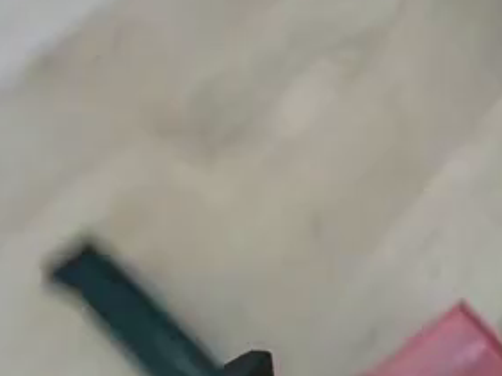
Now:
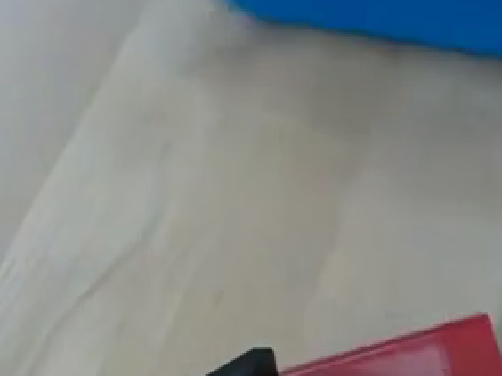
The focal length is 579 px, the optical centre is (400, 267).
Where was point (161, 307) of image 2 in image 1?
[389, 111]
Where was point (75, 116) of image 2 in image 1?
out of view
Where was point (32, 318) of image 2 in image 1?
[301, 86]
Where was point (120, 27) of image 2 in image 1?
out of view
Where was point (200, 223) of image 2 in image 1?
[425, 74]
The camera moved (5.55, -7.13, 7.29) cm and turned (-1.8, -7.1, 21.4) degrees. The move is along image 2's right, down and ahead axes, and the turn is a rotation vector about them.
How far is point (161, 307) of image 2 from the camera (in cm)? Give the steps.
Same point in image 1: (389, 111)
Lens distortion: small
Without the rotation = (389, 111) rotated by (1.8, 7.1, -21.4) degrees = (399, 94)
Parallax in x = 399 − 161 = 238 px
Pixels from centre = 399 − 400 = -1 px
Depth = (focal length × move right − pixels from centre × move ahead) / parallax = (579 × 5.55 − (-1) × 7.29) / 238 = (3213.45 − (-7.29)) / 238 = 3220.74 / 238 = 13.5 cm
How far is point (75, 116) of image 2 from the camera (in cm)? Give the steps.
Same point in image 1: out of view, so can't triangulate
Depth ≈ 15.3 cm
